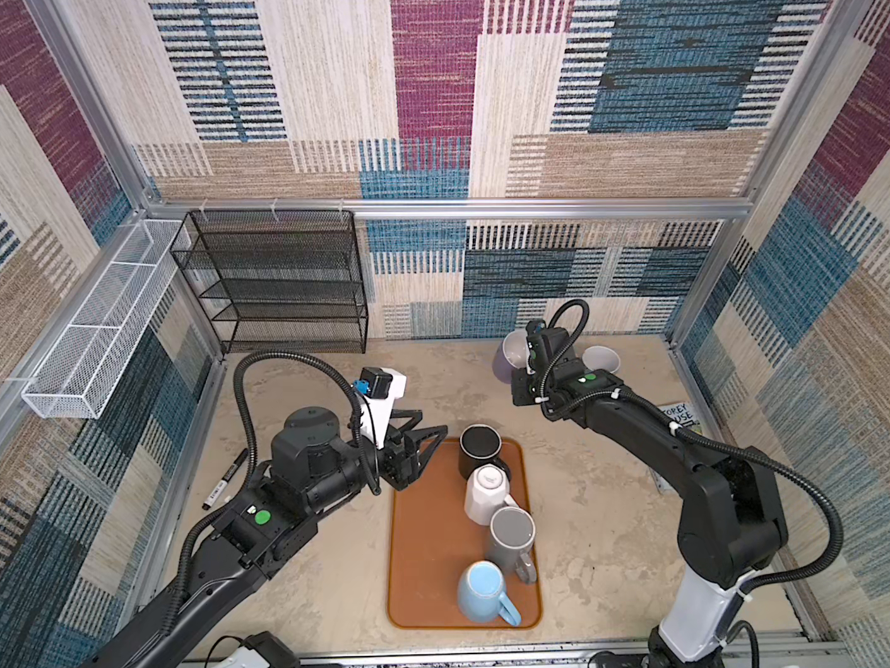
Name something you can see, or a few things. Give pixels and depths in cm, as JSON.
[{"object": "grey mug", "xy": [512, 530], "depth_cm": 79.3}, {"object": "white mug", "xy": [488, 485], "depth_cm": 84.8}, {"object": "black wire shelf rack", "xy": [249, 270], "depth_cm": 110.6}, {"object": "black mug", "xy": [480, 443], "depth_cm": 92.2}]
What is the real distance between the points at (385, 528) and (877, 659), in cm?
80.2
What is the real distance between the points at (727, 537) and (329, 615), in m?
0.627
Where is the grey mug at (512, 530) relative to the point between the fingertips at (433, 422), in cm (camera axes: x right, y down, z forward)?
13.3, 18.7, 13.6
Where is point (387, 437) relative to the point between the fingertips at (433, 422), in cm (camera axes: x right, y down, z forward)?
-5.6, 1.3, -7.7
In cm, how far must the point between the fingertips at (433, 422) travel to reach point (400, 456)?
10.8
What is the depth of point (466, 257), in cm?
109.4
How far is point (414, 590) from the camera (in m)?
0.842
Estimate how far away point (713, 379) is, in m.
1.126
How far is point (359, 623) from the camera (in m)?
0.812
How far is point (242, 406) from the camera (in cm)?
53.6
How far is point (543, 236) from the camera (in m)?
1.054
